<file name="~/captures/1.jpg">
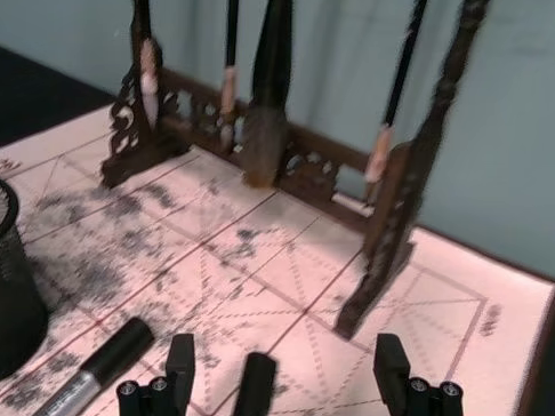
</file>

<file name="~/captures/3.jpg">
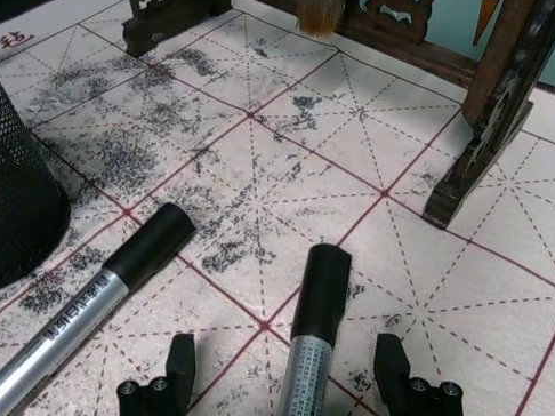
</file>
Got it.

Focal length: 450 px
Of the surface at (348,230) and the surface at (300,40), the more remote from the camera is the surface at (300,40).
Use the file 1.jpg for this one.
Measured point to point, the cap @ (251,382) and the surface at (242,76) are 32.6 cm apart.
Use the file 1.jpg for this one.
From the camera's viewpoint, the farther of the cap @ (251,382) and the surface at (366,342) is the surface at (366,342).
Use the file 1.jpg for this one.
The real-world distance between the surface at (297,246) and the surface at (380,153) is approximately 13.3 cm.
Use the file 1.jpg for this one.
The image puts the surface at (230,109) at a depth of 34.0 cm.
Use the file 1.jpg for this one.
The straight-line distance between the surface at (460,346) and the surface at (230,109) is 23.8 cm.
